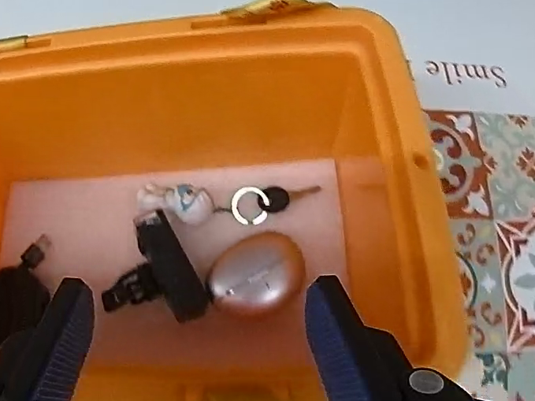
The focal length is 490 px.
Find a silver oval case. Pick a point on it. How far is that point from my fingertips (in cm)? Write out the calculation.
Where the fingertips would meet: pixel (203, 299), depth ≈ 12.9 cm
Silver oval case: pixel (256, 275), depth ≈ 28.5 cm
Forward = object depth - fingertip depth = 28.5 - 12.9 = 15.6 cm
Right of the fingertips ≈ 3.3 cm
Down from the fingertips ≈ 2.9 cm
Straight-line distance = √(forward² + right² + down²) = √(15.6² + 3.3² + 2.9²) = 16.2 cm
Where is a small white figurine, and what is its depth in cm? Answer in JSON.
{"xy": [180, 204], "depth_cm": 31.7}
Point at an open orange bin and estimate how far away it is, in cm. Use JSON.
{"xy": [419, 253], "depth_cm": 17.8}
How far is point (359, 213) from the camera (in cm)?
27.2
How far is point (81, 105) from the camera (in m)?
0.292
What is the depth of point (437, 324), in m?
0.158
